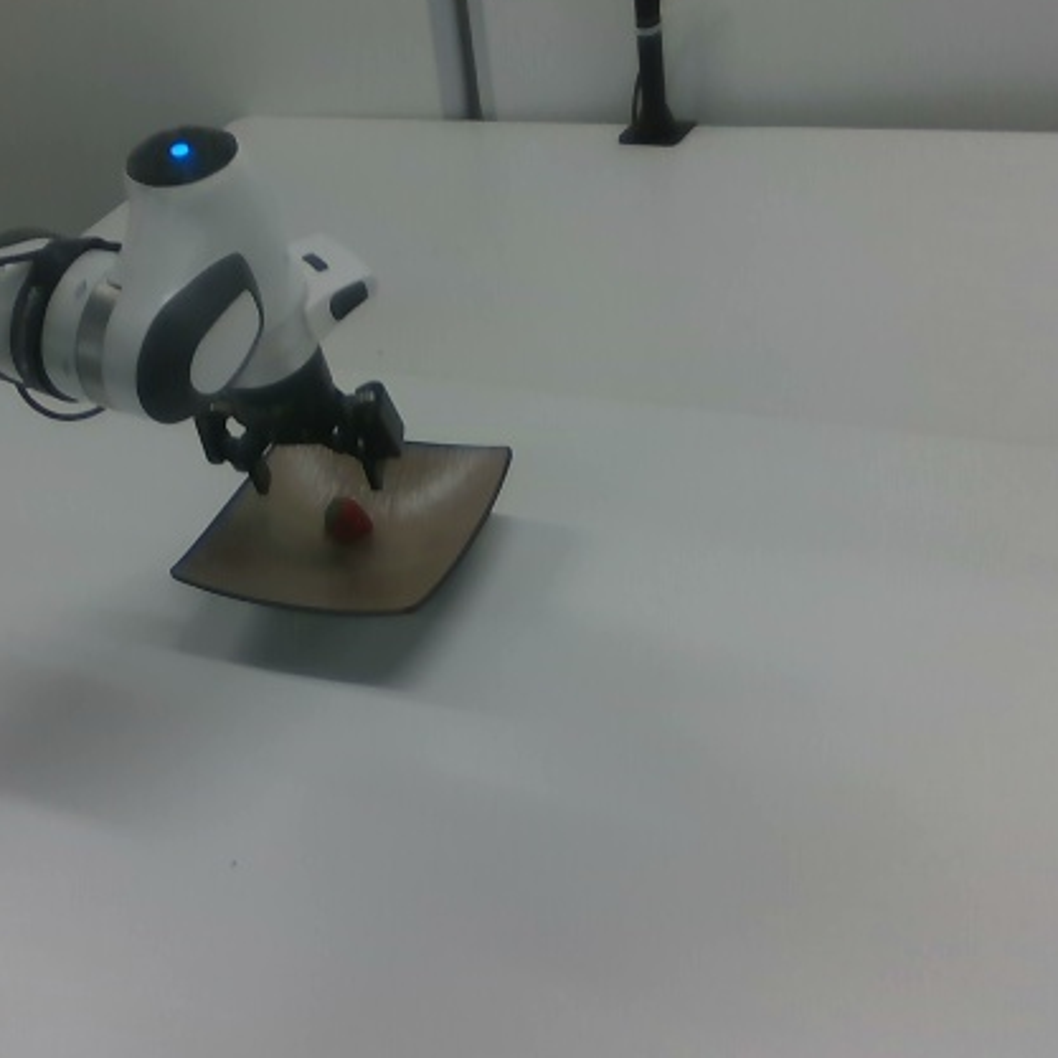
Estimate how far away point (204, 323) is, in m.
0.91
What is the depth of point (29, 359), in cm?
94.1
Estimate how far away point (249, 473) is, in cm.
117.7
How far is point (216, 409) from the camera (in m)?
1.13
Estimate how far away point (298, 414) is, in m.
1.07
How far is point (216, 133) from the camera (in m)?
0.94
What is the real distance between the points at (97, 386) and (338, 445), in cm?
25.0
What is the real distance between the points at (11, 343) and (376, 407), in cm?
27.7
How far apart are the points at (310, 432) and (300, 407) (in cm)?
4.3
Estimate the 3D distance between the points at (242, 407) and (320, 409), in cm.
6.1
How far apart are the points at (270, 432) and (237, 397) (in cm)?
6.0
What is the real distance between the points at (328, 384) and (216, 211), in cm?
20.7
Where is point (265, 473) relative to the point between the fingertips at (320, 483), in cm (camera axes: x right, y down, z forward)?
-4.3, -0.8, 0.5
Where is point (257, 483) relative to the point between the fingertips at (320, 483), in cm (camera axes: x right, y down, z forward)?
-4.9, 0.0, -0.7
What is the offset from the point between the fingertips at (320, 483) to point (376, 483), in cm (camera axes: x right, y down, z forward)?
4.2, -0.1, -2.9
